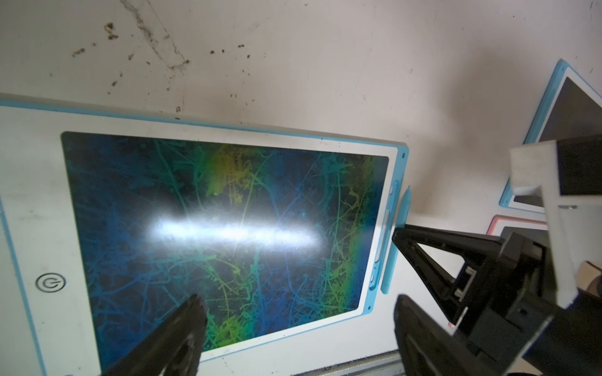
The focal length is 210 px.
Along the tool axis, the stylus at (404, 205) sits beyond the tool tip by 13 cm.
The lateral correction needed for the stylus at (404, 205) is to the right.
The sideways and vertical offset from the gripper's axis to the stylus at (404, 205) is 11 cm right and 3 cm down.
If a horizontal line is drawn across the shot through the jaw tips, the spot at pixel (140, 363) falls below it.
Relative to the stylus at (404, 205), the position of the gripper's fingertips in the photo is lower.
